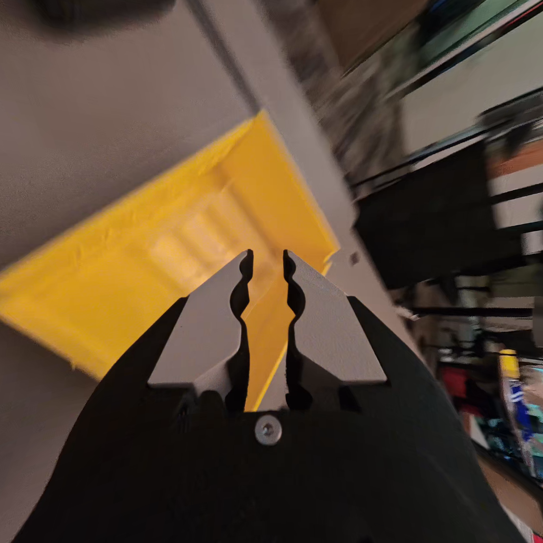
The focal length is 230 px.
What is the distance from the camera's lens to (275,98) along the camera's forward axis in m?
0.448

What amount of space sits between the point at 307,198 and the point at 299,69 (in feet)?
6.832

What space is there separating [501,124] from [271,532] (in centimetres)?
221.0

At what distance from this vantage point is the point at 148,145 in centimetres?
27.7

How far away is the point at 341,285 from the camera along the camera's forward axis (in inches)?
23.70

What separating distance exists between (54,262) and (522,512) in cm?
95.8

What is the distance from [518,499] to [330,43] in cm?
301.4

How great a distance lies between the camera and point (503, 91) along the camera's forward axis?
2.766 m

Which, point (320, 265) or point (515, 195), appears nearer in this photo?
point (320, 265)

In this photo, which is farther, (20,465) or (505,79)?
(505,79)

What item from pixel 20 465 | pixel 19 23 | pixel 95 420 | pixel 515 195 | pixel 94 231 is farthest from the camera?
pixel 515 195

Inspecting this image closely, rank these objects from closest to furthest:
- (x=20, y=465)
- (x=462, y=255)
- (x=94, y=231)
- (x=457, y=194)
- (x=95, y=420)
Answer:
(x=95, y=420) → (x=94, y=231) → (x=20, y=465) → (x=457, y=194) → (x=462, y=255)

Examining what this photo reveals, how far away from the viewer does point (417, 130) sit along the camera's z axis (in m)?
3.421

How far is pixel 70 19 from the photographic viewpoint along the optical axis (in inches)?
8.54

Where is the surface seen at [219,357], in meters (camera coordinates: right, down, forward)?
(-0.016, 0.026, 0.070)

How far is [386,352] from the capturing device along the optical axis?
0.235ft

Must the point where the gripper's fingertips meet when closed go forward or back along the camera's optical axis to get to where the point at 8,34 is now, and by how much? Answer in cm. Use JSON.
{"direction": "forward", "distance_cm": 5.1}

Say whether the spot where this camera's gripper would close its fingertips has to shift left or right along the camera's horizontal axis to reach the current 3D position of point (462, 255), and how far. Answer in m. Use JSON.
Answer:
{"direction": "right", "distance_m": 0.682}

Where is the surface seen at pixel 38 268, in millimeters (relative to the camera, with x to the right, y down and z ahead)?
(-143, -2, 140)

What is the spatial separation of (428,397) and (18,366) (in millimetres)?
289

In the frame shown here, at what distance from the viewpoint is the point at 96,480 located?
0.043 metres

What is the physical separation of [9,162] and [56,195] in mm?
37

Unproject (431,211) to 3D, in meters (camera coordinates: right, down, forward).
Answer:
(0.503, -0.189, 0.718)

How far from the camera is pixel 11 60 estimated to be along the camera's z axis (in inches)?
8.04

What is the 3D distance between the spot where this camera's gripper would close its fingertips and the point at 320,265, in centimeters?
19.9

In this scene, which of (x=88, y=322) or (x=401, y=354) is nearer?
(x=401, y=354)

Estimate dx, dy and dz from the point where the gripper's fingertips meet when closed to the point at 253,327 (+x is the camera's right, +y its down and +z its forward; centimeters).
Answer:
(-2.3, 9.1, 16.1)
